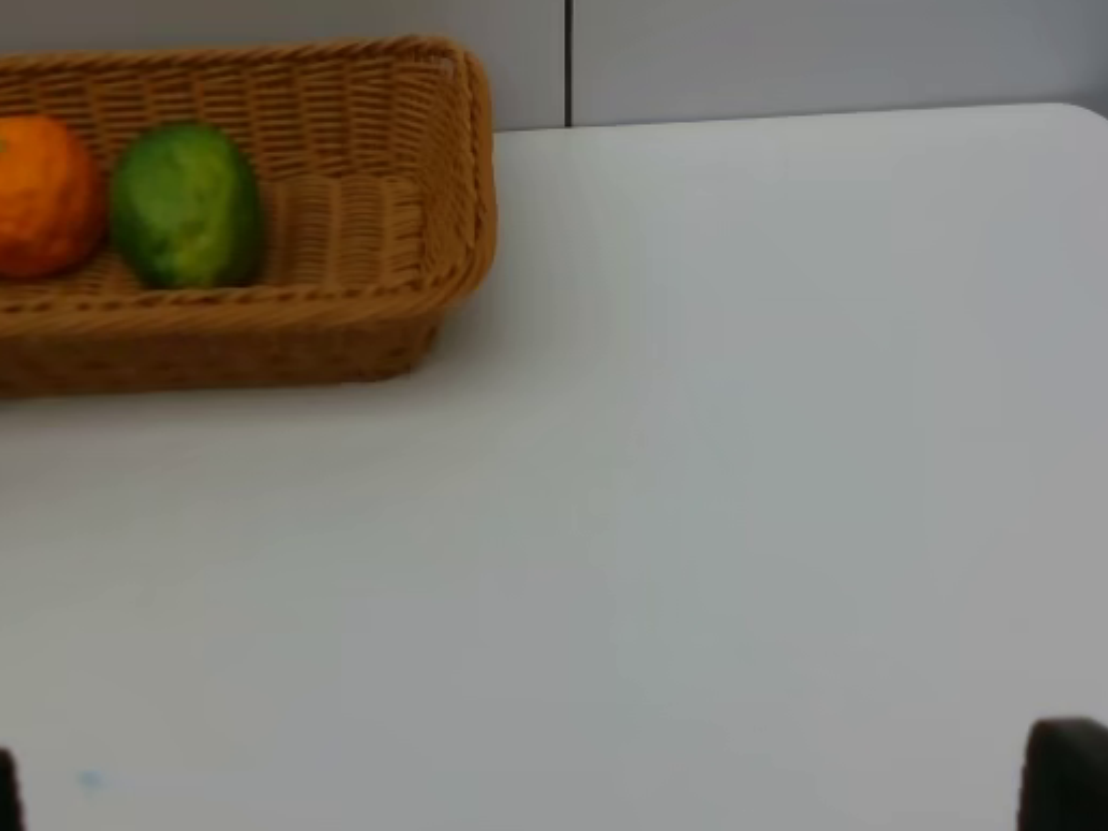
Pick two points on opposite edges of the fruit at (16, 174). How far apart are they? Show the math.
Real size ≈ 6.7 cm
Endpoints: (16, 117), (16, 275)
Size in the image = 275 - 117 = 158 px
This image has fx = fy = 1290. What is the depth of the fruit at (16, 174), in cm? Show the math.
Distance = focal length * real size / size in the image = 1290 * 6.7 / 158 = 54.7 cm
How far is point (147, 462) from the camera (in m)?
0.510
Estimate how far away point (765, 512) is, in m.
0.471
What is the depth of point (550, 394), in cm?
52.3
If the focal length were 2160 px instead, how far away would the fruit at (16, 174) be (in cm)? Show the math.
Distance = focal length * real size / size in the image = 2160 * 6.7 / 158 = 91.6 cm
